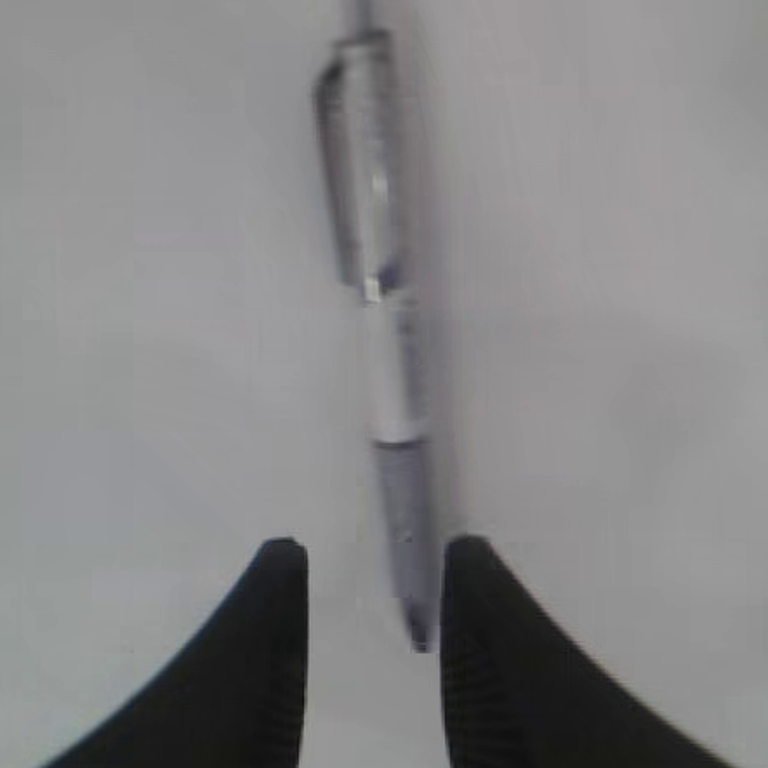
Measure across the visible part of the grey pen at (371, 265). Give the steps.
Actual size: about 13.0 cm
Opposite edges: (350, 31), (403, 619)
Size in the image = sqrt((403 - 350)^2 + (619 - 31)^2) = 590 px
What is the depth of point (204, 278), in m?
0.18
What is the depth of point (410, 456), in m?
0.18
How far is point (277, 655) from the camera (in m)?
0.09
